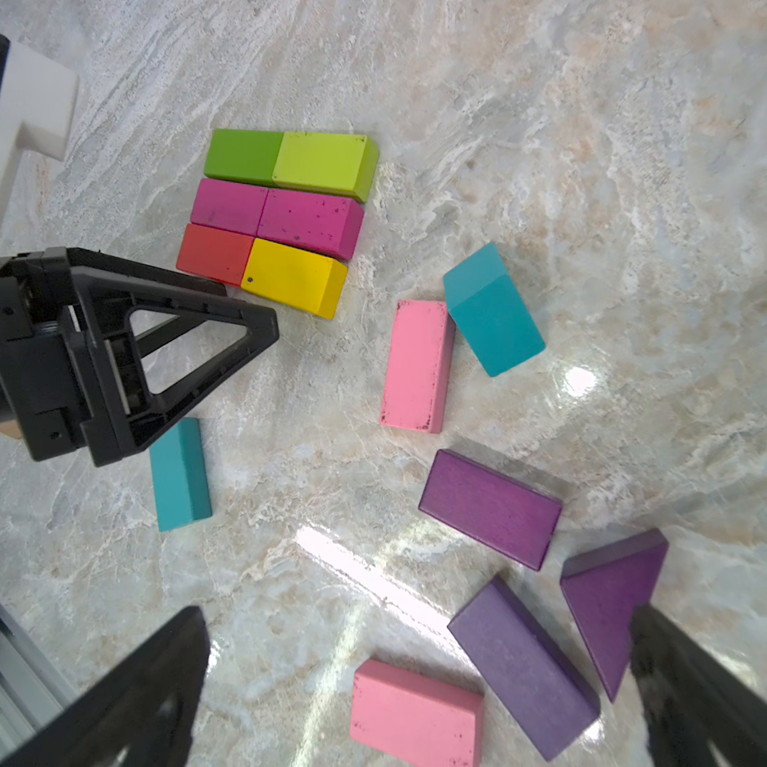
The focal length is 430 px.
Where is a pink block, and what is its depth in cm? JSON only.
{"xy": [424, 328], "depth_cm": 21.2}
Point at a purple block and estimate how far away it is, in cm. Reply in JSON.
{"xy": [479, 502], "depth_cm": 19.3}
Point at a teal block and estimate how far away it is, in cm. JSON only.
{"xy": [177, 456], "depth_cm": 26.2}
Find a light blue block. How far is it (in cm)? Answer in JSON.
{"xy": [488, 310], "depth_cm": 19.2}
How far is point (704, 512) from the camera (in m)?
0.17
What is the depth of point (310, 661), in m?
0.23
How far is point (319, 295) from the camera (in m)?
0.24
